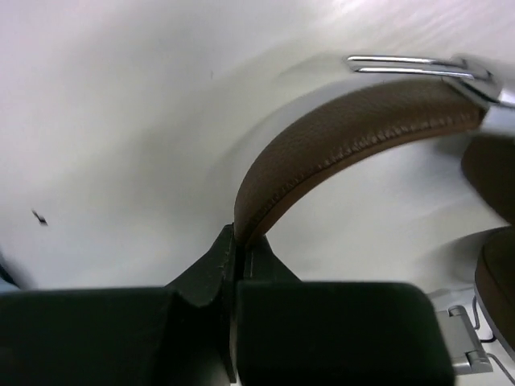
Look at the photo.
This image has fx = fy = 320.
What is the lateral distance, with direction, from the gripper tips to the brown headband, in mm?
right: 40 mm
